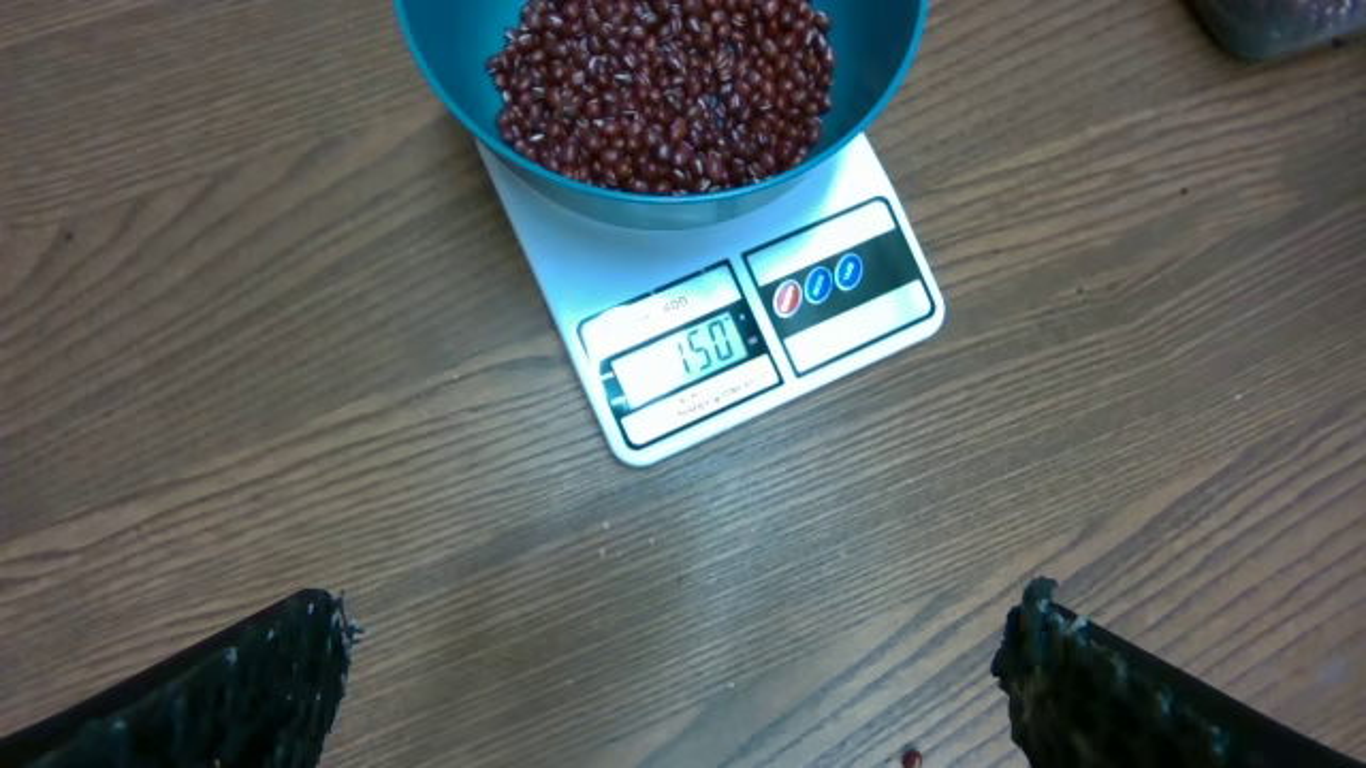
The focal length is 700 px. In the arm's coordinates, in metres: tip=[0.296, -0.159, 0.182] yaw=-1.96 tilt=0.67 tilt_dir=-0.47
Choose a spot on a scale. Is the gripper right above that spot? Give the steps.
Scale: at (568, 254)
Spot straight below the gripper: (650, 565)
Error right in the image: about -0.036 m
Error up in the image: about 0.122 m
Image right, in the arm's axes = (cos(yaw), sin(yaw)) = (cos(-1.96), sin(-1.96)) = (-0.379, -0.925)
Image up, in the arm's axes = (-sin(yaw), cos(yaw)) = (0.925, -0.379)
Move = error right * image right + error up * image up = -0.036 * (-0.379, -0.925) + 0.122 * (0.925, -0.379) = (0.126, -0.013) m
New position = tip + move = (0.296, -0.159) + (0.126, -0.013) = (0.422, -0.172) m
Length of the move = sqrt(0.126^2 + (-0.013)^2) = 0.127 m
Lined up (within 0.02 m)? 0.127 >= 0.02, so no
